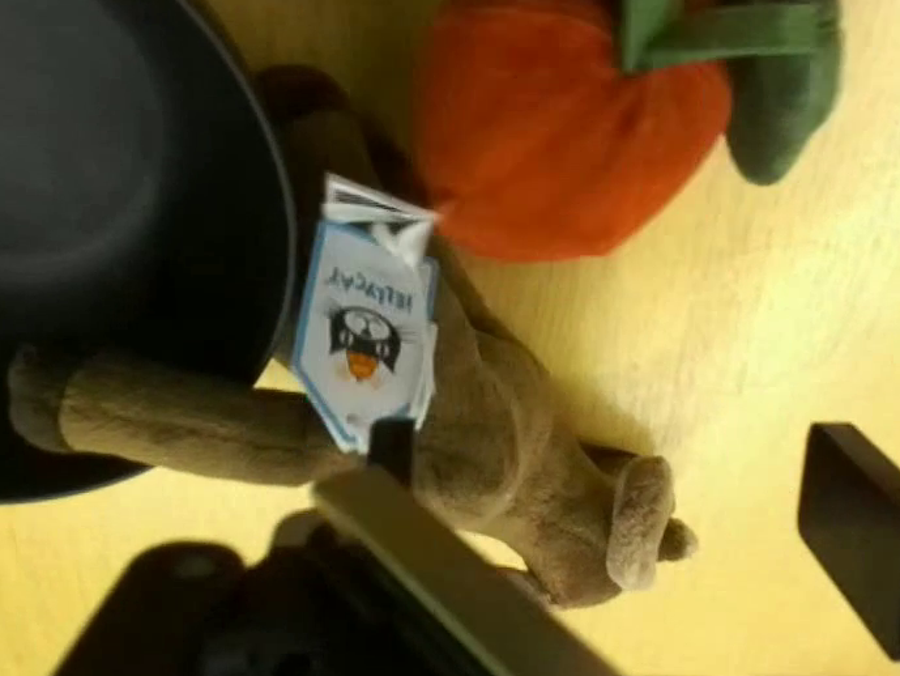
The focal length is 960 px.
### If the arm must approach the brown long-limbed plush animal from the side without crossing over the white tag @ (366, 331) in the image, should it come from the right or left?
right

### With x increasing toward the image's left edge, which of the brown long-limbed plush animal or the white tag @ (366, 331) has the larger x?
the white tag

